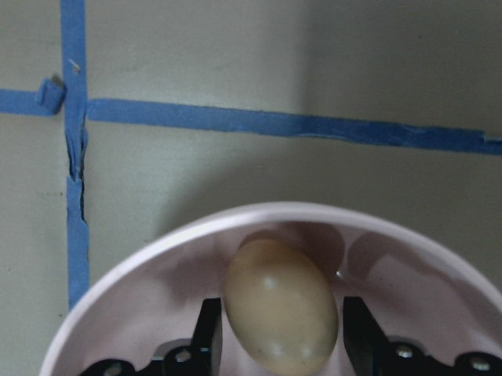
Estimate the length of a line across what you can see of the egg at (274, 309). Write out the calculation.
True size ≈ 4.2 cm
Edges: (233, 331), (328, 283)
Apparent size = √((328 − 233)² + (331 − 283)²) = 106 px
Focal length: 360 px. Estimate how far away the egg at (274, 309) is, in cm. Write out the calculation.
Distance from the camera = focal length × true size / apparent size = 360 × 4.2 / 106 = 14.3 cm
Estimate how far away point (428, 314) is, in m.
0.152
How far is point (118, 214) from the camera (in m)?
0.164
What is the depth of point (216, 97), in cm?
15.3
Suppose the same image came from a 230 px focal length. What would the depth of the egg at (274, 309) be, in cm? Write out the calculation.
Distance from the camera = focal length × true size / apparent size = 230 × 4.2 / 106 = 9.1 cm
